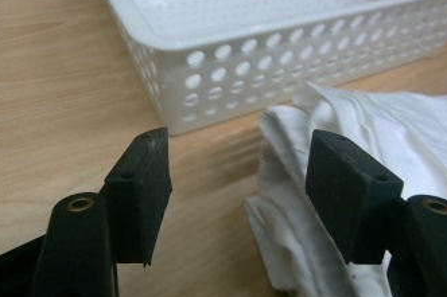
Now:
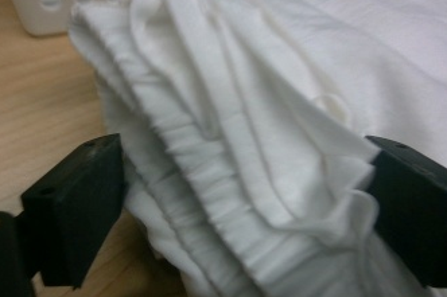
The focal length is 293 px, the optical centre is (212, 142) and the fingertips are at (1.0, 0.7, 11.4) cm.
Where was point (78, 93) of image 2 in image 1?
[209, 182]
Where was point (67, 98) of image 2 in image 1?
[202, 187]
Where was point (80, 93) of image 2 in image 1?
[210, 182]
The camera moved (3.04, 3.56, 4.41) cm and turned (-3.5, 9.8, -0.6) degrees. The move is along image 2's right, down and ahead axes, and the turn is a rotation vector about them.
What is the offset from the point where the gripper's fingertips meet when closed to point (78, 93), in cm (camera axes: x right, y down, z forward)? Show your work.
Same point in image 1: (209, 182)
Lens distortion: small
Without the rotation = (209, 182) rotated by (3.5, -9.8, 0.6) degrees = (158, 164)
Disparity in x = 158 - 78 = 80 px
Pixels from centre = 158 - 212 = -54 px
Depth = (focal length * move right - pixels from centre * move ahead) / disparity = (293 * 3.04 - (-54) * 4.41) / 80 = (890.72 - (-238.14)) / 80 = 1128.86 / 80 = 14.1 cm
Right of the camera = (x - centre x) * depth / focal length = (78 - 212) * 14.1 / 293 = -6.4 cm
Down from the camera = (y - centre y) * depth / focal length = (93 - 142) * 14.1 / 293 = -2.4 cm
From the fingertips = (right, down, depth) - fingertips = (-6.4, -2.4, 14.1) - (1.0, 0.7, 11.4) = (-7.4, -3.1, 2.7) cm
Between the fingers? no
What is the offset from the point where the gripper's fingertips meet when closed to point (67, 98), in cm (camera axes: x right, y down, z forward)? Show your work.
Same point in image 1: (202, 187)
Lens distortion: small
Without the rotation = (202, 187) rotated by (3.5, -9.8, 0.6) degrees = (151, 169)
Disparity in x = 151 - 67 = 84 px
Pixels from centre = 151 - 212 = -61 px
Depth = (focal length * move right - pixels from centre * move ahead) / disparity = (293 * 3.04 - (-61) * 4.41) / 84 = (890.72 - (-269.01)) / 84 = 1159.73 / 84 = 13.8 cm
Right of the camera = (x - centre x) * depth / focal length = (67 - 212) * 13.8 / 293 = -6.8 cm
Down from the camera = (y - centre y) * depth / focal length = (98 - 142) * 13.8 / 293 = -2.1 cm
From the fingertips = (right, down, depth) - fingertips = (-6.8, -2.1, 13.8) - (1.0, 0.7, 11.4) = (-7.8, -2.8, 2.4) cm
Between the fingers? no
